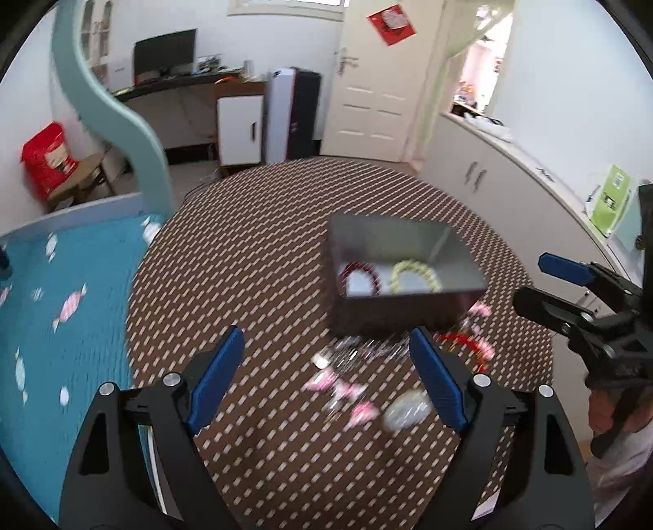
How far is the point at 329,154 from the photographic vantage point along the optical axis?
212.3 centimetres

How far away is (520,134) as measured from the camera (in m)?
1.010

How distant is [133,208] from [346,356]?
0.800 meters

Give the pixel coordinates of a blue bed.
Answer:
(53, 326)

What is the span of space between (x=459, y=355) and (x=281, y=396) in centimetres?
17.3

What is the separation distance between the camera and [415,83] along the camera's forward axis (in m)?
1.689

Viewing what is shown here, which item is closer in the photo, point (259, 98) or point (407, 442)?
point (407, 442)

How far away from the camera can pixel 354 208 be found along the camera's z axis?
35.5 cm

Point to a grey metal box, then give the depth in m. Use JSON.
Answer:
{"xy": [392, 308], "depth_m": 0.193}

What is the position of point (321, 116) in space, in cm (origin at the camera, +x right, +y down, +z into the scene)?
(-4.5, -126.6, 190.1)

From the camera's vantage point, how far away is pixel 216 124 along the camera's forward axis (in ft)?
4.031

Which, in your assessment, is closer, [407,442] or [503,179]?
[407,442]

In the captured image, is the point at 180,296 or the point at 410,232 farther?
the point at 410,232

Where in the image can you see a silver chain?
(359,350)

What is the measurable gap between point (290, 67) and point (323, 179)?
1790 mm

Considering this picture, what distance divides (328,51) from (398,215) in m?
1.942

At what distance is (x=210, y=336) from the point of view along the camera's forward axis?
192mm

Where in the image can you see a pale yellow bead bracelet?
(414, 274)

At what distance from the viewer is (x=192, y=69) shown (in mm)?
1225

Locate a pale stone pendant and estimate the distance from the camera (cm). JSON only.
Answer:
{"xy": [406, 409], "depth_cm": 16.8}

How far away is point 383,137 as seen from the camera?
2.080m

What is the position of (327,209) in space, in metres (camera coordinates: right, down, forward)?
(0.001, -0.074, 0.343)

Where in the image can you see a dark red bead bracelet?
[363,274]
